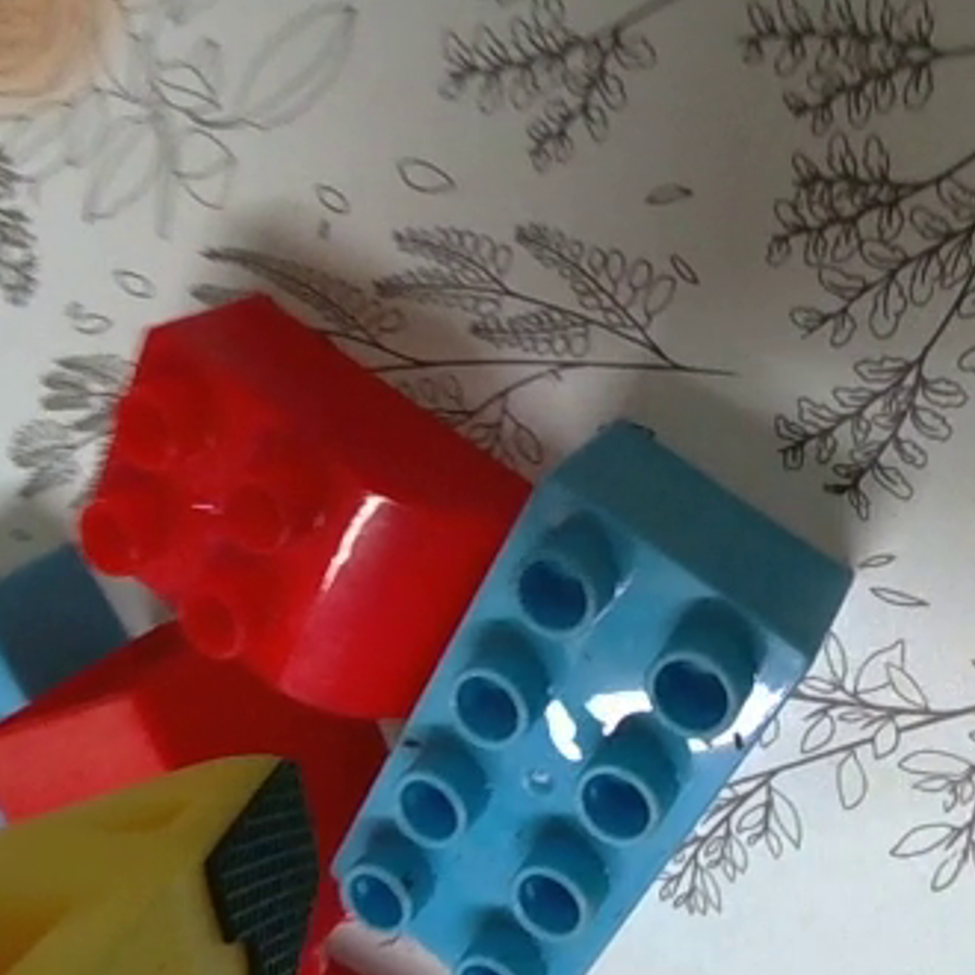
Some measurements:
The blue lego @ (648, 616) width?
The real-world width of the blue lego @ (648, 616) is close to 1.2 in.
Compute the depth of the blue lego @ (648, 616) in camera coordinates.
The estimated depth of the blue lego @ (648, 616) from the camera is 4.4 in.
